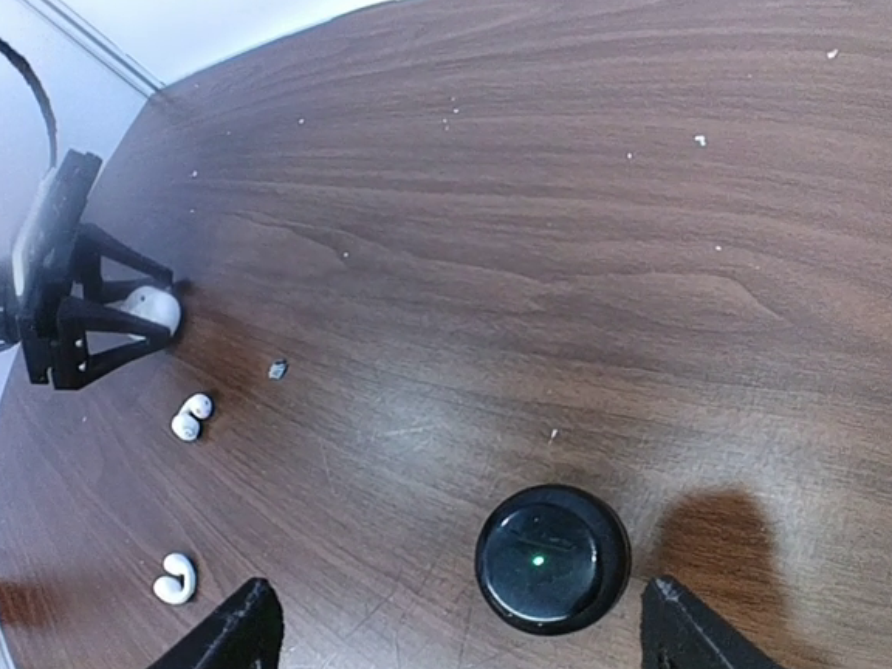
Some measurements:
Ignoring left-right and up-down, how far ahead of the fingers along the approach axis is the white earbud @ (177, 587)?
~3.7 inches

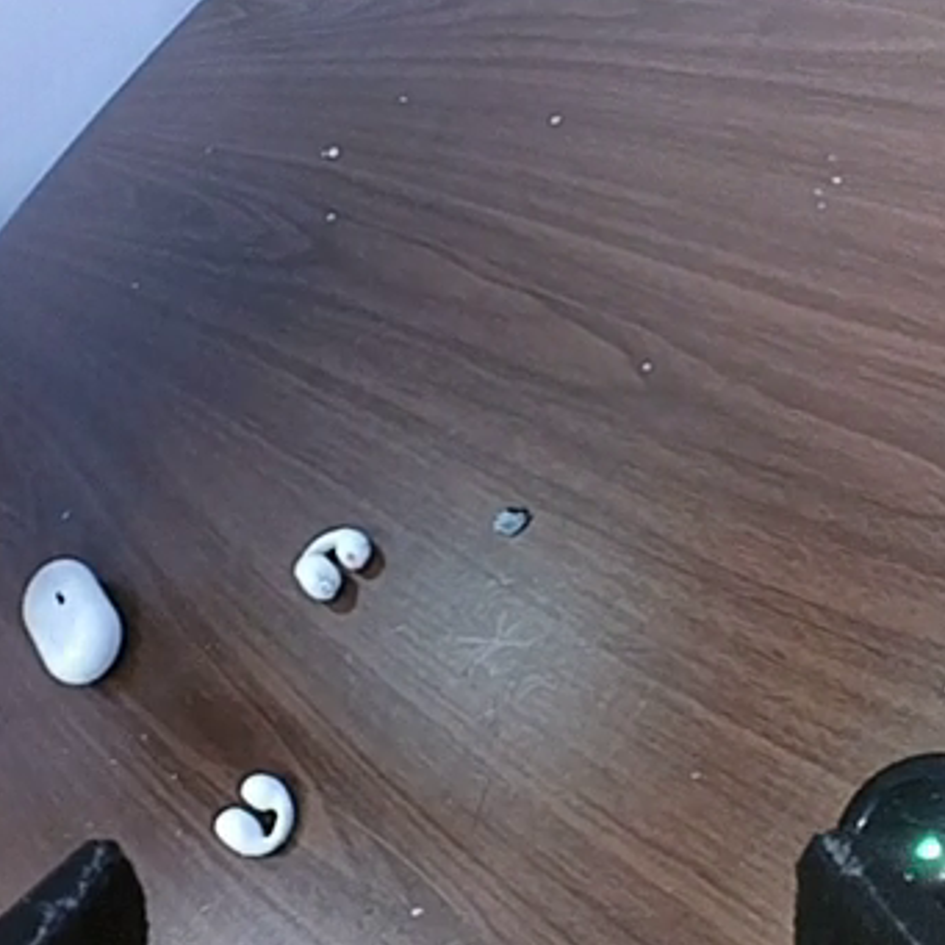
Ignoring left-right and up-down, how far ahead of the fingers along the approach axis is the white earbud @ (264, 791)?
~5.8 inches

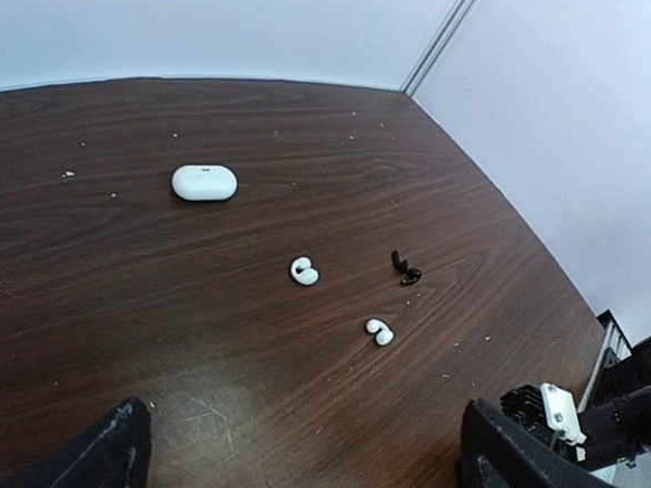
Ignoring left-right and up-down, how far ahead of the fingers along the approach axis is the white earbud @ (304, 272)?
~9.7 inches

